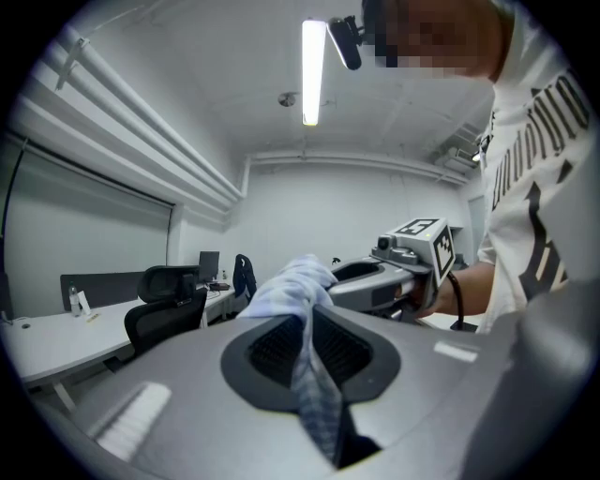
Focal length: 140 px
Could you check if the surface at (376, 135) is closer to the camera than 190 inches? yes
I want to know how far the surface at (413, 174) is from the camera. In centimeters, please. 245.0 centimeters
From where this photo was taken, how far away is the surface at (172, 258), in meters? 1.335 meters
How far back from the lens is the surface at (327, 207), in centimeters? 241.4 centimeters
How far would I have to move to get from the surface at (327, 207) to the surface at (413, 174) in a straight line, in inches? 85.7 inches
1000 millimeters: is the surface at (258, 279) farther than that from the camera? yes
